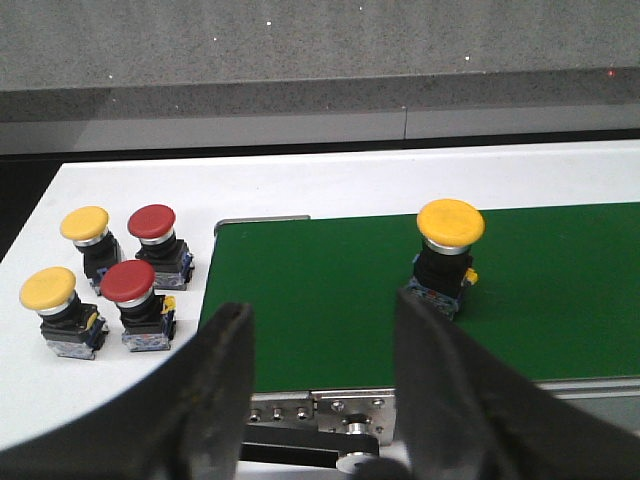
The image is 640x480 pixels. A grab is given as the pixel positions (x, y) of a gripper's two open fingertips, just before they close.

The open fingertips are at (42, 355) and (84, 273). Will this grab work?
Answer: Yes

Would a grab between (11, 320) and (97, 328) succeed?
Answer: Yes

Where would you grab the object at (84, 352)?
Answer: [[35, 354], [90, 274]]

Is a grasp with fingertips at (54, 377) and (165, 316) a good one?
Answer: No

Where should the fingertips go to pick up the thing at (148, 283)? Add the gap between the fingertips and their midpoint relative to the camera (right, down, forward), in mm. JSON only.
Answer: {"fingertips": [[99, 323], [176, 286]], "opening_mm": 60, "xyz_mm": [-139, 66, 377]}

